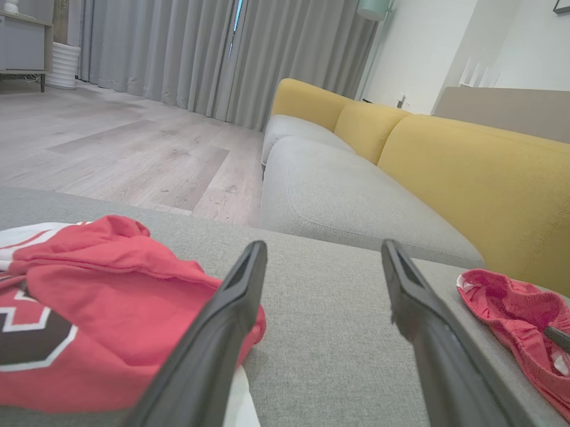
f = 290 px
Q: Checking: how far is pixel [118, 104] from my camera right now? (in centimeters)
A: It's 271.3 cm away.
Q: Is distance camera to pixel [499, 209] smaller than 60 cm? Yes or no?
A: No
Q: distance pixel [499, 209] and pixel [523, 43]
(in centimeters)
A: approx 137.3 cm
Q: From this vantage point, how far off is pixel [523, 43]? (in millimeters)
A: About 1448 mm from the camera.
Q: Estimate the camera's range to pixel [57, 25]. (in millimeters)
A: 2506 mm or so.
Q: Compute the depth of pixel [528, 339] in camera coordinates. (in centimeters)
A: Approximately 26.0 cm.
